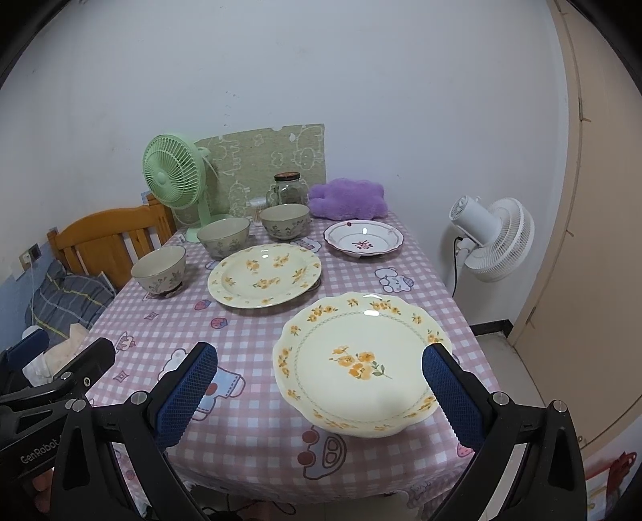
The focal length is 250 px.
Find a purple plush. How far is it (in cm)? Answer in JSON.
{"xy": [342, 199], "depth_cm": 67.4}
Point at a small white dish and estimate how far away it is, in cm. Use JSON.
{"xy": [357, 237], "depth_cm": 58.8}
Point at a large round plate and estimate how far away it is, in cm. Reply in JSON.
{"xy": [264, 275], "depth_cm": 47.1}
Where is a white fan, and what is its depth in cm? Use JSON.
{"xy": [498, 232], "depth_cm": 58.9}
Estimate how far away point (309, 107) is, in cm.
60.8
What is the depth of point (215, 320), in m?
0.379
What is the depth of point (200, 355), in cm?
9.1
